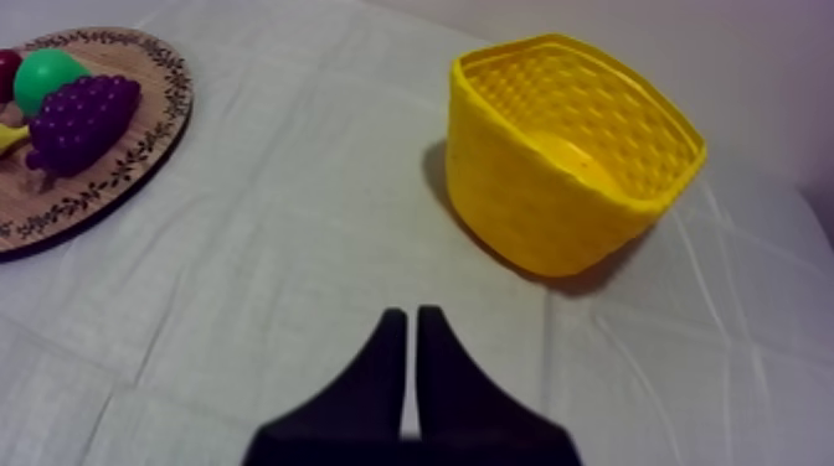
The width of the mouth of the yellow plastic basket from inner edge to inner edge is 8.2 inches.
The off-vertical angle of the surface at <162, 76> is 87 degrees.
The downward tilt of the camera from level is 48 degrees.
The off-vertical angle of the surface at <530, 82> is 14 degrees.
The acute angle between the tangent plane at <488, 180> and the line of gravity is 7 degrees.
